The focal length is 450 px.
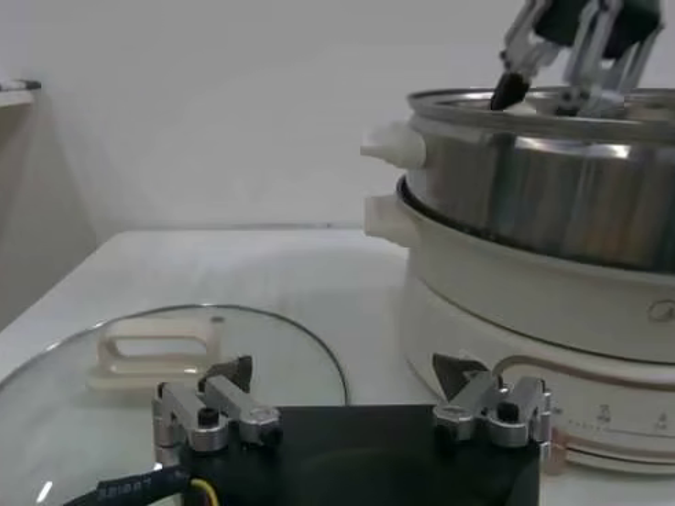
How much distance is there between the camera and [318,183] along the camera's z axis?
698mm

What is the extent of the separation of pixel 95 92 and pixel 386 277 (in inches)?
19.45

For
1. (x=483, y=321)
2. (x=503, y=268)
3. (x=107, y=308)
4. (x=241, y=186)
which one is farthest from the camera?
(x=241, y=186)

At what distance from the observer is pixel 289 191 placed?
27.64 inches

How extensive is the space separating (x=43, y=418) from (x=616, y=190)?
40.7 centimetres

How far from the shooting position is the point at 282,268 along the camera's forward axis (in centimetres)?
57.9

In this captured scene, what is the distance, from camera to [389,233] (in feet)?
1.158

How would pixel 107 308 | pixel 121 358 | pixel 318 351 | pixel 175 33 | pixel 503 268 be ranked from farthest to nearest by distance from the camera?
1. pixel 175 33
2. pixel 107 308
3. pixel 318 351
4. pixel 121 358
5. pixel 503 268

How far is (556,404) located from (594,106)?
181 millimetres

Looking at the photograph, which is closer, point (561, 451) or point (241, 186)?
point (561, 451)

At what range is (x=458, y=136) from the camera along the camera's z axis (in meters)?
0.278

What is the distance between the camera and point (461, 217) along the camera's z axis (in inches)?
11.45

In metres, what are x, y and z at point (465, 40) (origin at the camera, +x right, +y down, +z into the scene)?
(0.174, -0.290, 0.624)

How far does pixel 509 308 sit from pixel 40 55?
698mm

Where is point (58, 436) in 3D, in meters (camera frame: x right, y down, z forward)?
(-0.202, 0.133, 0.315)

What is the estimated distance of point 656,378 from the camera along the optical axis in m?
0.258

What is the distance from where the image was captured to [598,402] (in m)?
0.270

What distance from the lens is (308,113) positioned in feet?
2.159

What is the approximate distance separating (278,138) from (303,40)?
13.7 cm

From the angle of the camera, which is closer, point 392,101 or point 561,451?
point 561,451

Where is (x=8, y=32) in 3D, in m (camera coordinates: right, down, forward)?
(-0.456, -0.306, 0.605)

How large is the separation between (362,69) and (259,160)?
19.8 cm
